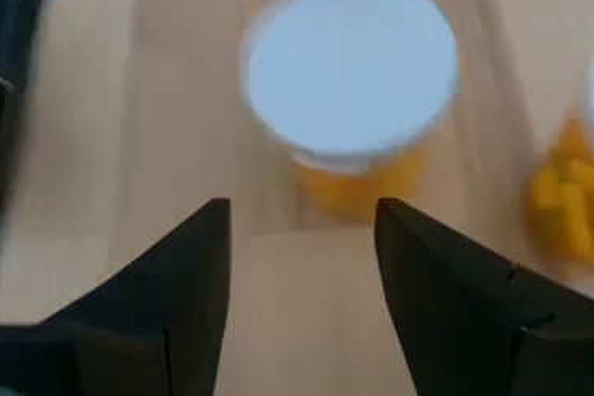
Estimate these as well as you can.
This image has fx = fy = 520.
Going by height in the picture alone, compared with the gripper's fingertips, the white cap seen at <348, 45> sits higher.
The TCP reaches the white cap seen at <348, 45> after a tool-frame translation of 11 mm right, 32 mm up and 18 mm forward.
